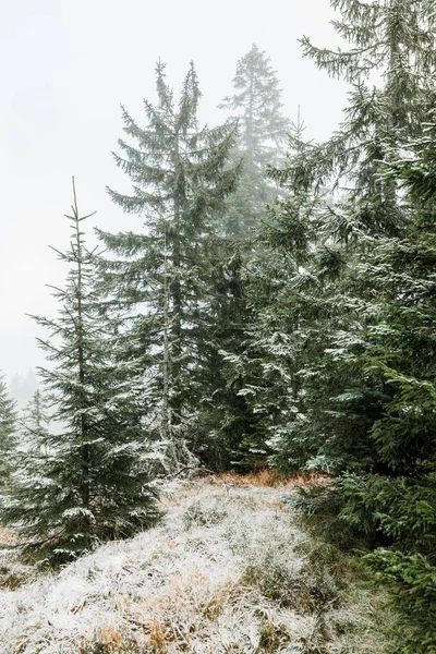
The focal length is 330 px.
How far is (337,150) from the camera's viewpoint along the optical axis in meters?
7.07

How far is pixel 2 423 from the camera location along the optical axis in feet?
57.5

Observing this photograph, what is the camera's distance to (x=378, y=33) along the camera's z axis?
7.27 meters

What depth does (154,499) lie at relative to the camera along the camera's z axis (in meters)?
6.79

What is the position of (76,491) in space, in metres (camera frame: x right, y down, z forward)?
(-2.72, 3.16, 6.34)

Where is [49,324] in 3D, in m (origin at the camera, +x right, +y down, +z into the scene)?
(-3.27, -0.05, 6.39)

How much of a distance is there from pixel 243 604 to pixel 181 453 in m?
7.62

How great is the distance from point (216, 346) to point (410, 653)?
34.0 ft

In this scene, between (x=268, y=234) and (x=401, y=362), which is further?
(x=268, y=234)

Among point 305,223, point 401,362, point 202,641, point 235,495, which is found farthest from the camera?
point 235,495

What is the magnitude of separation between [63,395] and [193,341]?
24.2ft

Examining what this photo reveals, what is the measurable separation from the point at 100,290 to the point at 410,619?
261 inches

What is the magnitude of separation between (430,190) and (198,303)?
37.8 ft

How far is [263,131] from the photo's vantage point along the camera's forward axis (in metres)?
25.6

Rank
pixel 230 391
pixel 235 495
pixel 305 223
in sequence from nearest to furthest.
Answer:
pixel 305 223 → pixel 235 495 → pixel 230 391

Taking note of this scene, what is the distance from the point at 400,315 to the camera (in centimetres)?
342

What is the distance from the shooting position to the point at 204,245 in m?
14.5

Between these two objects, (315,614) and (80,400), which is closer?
(315,614)

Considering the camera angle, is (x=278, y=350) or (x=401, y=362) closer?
(x=401, y=362)

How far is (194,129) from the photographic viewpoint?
48.6ft

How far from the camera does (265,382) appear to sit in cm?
1153

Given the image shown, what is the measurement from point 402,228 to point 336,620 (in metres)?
5.93

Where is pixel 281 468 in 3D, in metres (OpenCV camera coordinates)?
(1.21, 2.68, 6.25)
